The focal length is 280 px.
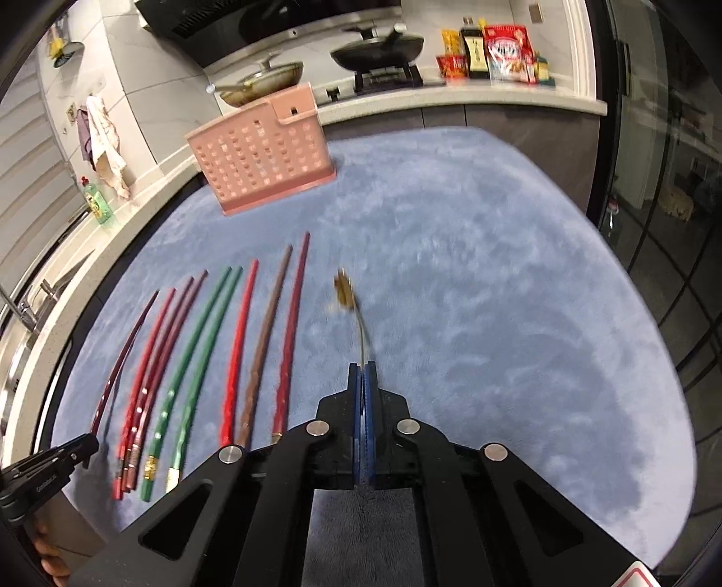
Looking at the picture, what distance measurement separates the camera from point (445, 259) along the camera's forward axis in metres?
0.212

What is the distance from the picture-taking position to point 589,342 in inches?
5.38

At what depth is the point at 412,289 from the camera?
200 millimetres

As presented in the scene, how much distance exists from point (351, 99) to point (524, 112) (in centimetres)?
49.3

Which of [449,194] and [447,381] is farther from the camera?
[449,194]

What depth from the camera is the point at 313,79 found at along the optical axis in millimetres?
923

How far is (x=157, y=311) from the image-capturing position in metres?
0.258

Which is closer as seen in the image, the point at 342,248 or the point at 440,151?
the point at 342,248

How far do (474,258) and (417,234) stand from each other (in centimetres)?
5.9

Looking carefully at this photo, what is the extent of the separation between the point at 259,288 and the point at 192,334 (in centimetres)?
7.6

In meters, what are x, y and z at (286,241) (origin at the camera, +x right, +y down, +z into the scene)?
(-0.079, -0.064, 0.280)

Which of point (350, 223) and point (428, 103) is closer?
point (350, 223)

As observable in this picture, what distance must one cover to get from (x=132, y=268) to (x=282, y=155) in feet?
1.103

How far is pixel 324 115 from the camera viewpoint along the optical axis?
1.944 feet

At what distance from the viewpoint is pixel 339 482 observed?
0.065 metres

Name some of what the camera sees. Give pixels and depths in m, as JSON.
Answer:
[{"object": "pink perforated utensil basket", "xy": [264, 158], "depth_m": 0.322}, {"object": "gold flower-shaped spoon", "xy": [345, 291], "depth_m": 0.208}, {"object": "stove", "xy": [383, 80], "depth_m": 0.723}]

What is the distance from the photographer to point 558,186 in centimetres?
71.1

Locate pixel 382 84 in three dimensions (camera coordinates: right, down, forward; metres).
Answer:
(0.064, -0.709, 0.699)
